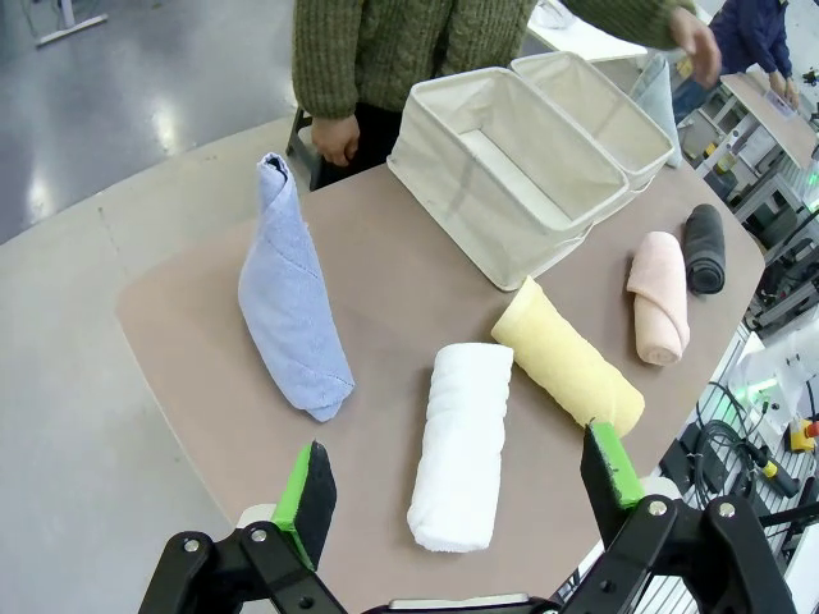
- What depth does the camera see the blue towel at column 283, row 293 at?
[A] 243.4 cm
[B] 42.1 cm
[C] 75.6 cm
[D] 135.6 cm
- B
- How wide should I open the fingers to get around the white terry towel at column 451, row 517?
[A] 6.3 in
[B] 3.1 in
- B
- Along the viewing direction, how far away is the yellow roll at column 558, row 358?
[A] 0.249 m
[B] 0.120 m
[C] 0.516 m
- C
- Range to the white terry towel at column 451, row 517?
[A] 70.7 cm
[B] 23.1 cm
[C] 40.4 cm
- C
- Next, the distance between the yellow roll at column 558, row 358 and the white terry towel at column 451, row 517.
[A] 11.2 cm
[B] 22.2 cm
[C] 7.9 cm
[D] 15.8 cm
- B
